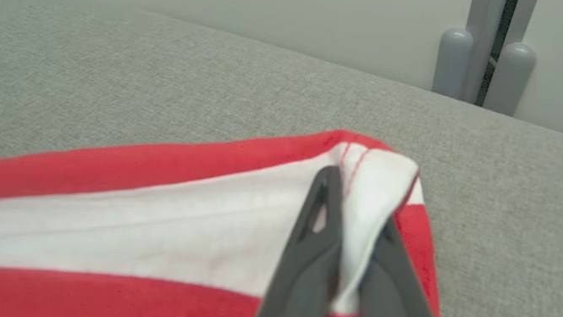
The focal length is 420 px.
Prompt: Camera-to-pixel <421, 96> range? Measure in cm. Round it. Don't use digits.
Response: twenty-four centimetres

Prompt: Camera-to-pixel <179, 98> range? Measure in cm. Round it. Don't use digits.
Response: twenty-four centimetres

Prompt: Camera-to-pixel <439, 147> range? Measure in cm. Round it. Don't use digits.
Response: twenty centimetres

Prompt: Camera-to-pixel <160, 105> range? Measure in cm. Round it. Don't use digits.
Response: twenty-four centimetres

